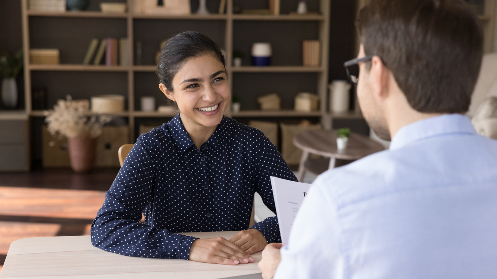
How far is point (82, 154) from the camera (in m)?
4.33
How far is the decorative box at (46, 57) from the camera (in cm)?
448.0
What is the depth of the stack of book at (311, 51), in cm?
481.6
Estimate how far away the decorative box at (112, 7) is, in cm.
446.1
